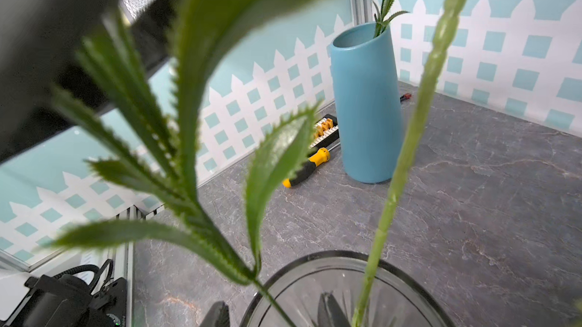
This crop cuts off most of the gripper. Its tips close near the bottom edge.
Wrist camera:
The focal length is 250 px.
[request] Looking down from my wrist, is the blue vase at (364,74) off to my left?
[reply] nope
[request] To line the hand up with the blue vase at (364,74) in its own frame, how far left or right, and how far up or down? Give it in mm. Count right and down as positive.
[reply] [119, -58]
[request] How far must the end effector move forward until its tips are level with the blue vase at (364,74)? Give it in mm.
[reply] 277
